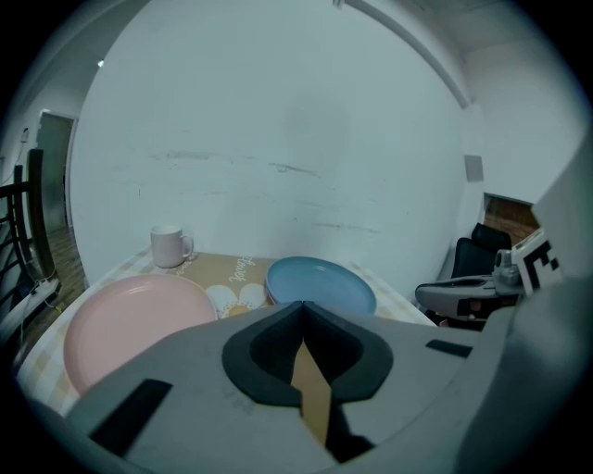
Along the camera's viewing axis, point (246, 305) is 9.6 inches out.
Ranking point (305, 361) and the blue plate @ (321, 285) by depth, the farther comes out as the blue plate @ (321, 285).
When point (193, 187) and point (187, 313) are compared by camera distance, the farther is point (193, 187).
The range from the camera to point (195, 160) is 12.1 inches.
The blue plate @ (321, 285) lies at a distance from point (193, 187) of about 17.5 inches.
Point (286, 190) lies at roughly 15.6 inches from the camera.
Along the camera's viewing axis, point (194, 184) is 12.8 inches out.
